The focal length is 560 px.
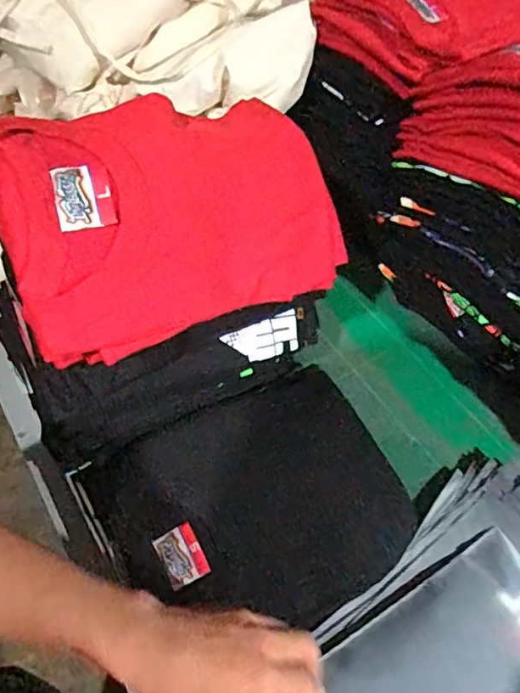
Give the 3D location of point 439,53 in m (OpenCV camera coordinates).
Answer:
(0.202, -0.330, 0.616)

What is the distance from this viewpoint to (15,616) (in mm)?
387

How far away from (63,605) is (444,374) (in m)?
0.533

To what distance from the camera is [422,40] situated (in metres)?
0.624

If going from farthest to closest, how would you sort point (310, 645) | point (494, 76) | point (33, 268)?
point (494, 76) → point (310, 645) → point (33, 268)

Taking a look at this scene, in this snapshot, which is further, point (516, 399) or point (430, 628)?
point (516, 399)

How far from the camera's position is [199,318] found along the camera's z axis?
448 millimetres

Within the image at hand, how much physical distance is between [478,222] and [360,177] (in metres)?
0.193

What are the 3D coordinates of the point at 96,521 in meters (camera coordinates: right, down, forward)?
(-0.170, 0.180, 0.592)

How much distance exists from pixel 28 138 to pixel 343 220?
0.513 m

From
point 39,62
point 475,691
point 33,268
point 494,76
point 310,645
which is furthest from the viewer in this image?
point 39,62

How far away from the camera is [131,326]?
413 millimetres

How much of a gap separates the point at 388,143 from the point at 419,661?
0.583 metres

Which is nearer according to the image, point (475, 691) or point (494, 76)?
point (475, 691)

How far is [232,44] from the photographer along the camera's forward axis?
67.8 centimetres

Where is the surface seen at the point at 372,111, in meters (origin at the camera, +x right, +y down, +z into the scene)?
(0.148, -0.307, 0.718)

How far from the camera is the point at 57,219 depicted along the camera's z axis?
1.272 feet

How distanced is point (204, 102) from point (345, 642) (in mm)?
630

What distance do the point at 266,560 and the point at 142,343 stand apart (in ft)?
0.912

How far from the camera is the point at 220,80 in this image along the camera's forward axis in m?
0.681

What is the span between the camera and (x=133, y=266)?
40.7cm

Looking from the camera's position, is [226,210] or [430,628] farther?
[430,628]

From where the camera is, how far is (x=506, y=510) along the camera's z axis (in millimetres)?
626
